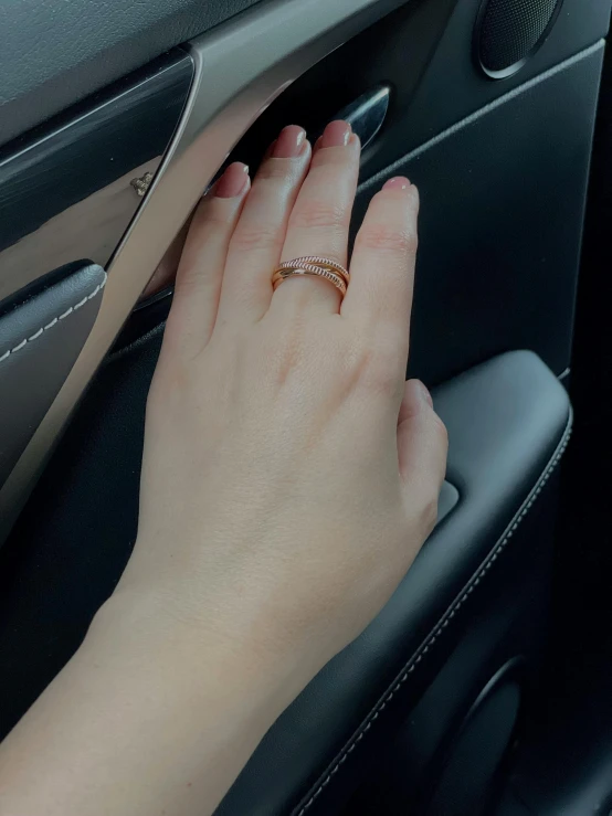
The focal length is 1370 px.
Estimate the actual length of the gold ring at (313, 269). A rough figure will do. Write numbers in words.
Two centimetres.
Estimate the distance between the camera and the gold ring at (313, 269). A rough figure will do. Write numbers in words.
Thirty-seven centimetres.
